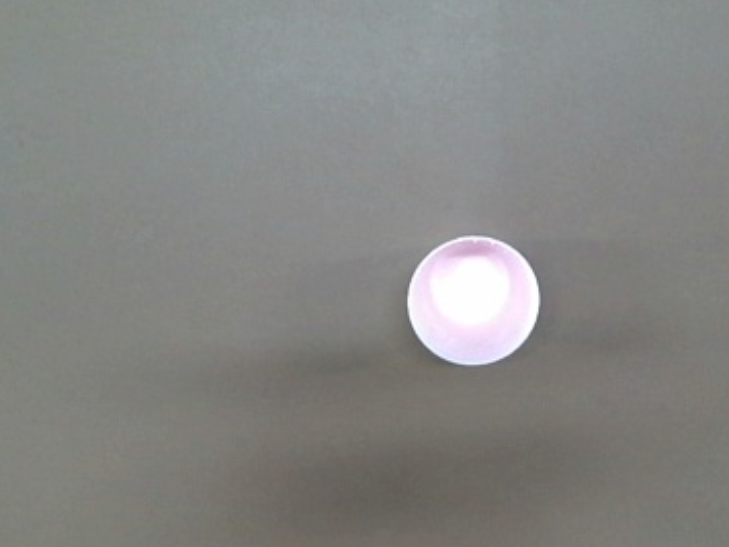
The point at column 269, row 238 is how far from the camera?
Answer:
approximately 0.547 m
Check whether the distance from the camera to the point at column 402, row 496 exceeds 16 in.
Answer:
yes
